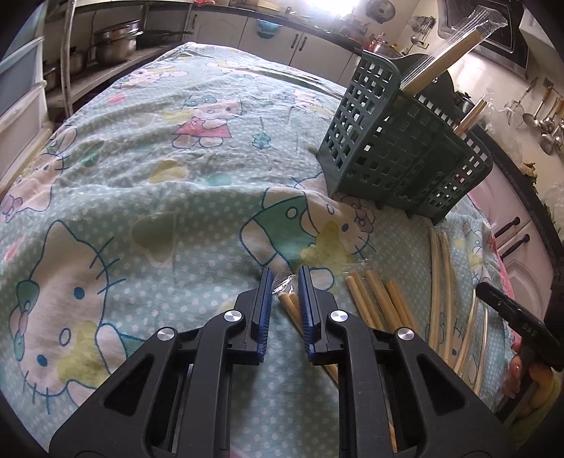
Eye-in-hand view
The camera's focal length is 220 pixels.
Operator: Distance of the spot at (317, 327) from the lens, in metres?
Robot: 0.076 m
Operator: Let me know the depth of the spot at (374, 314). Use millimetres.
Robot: 123 mm
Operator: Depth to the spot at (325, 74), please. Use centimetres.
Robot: 138.4 cm
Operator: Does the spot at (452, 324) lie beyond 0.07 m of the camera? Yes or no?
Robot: yes
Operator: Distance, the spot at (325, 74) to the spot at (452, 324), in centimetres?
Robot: 178.4 cm
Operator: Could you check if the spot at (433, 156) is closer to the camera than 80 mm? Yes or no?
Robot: no
